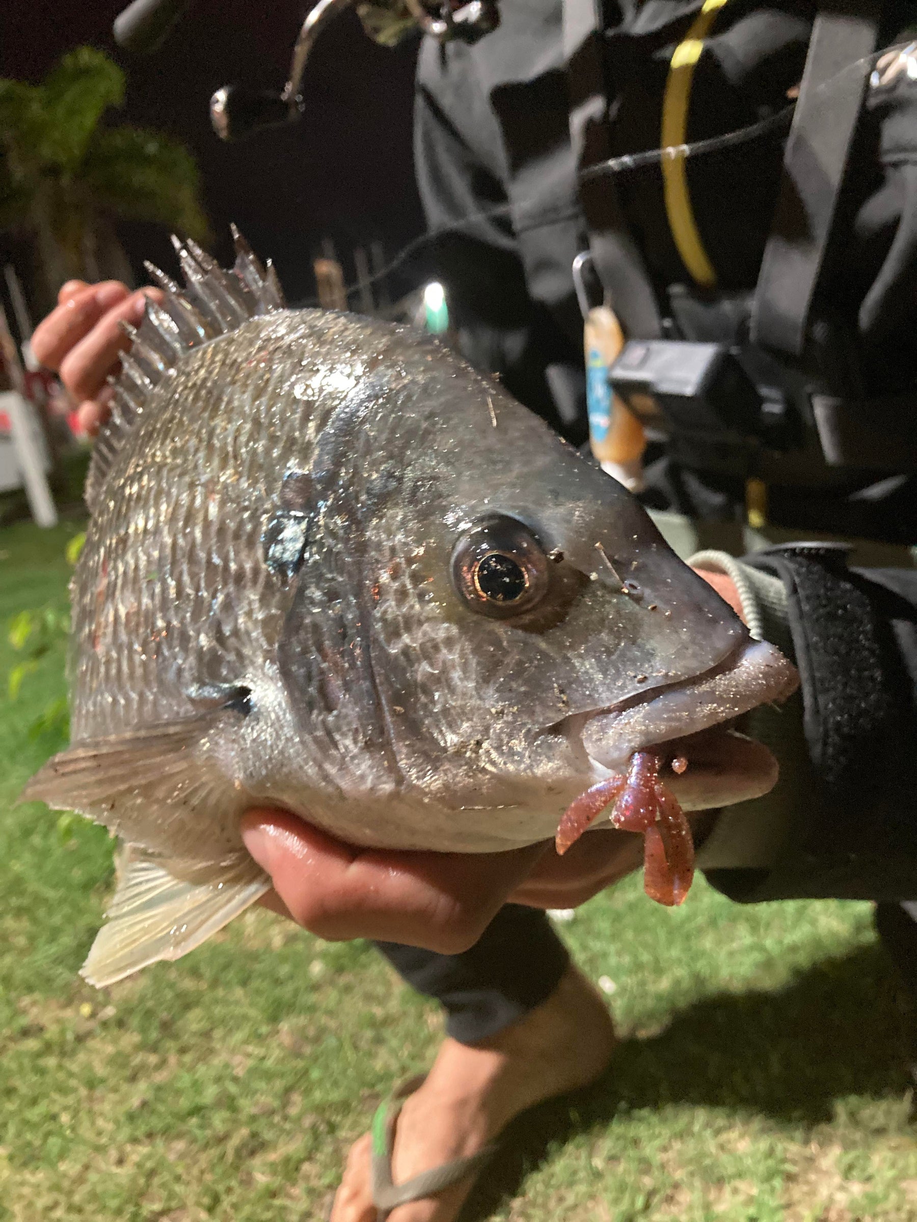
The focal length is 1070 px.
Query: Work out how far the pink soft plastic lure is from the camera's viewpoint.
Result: 29.9 centimeters
